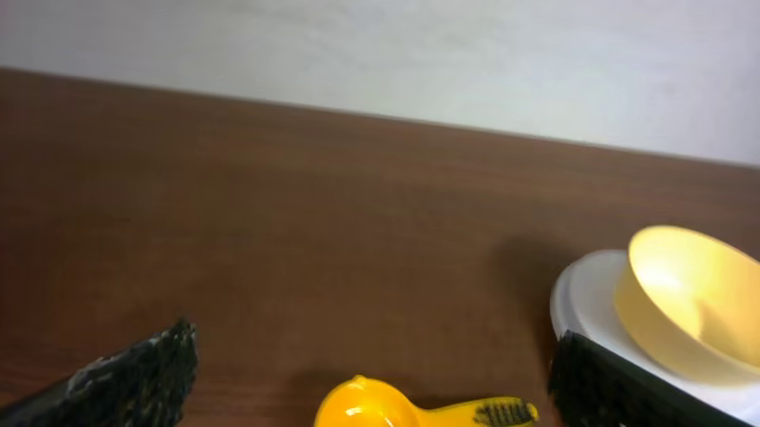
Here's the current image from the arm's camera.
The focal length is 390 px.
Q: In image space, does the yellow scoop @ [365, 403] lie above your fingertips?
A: no
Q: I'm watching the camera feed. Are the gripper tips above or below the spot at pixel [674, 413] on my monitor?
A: above
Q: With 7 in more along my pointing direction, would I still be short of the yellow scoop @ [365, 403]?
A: no
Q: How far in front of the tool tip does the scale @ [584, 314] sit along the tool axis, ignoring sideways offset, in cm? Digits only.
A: 15.9
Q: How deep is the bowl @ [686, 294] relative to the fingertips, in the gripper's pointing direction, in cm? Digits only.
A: 18.1
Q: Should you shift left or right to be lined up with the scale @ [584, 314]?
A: right
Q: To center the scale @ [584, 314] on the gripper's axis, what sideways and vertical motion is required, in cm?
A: 15.6 right; 12.6 down
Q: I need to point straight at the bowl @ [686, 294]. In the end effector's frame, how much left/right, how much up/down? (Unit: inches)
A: 9.9 right; 4.9 down
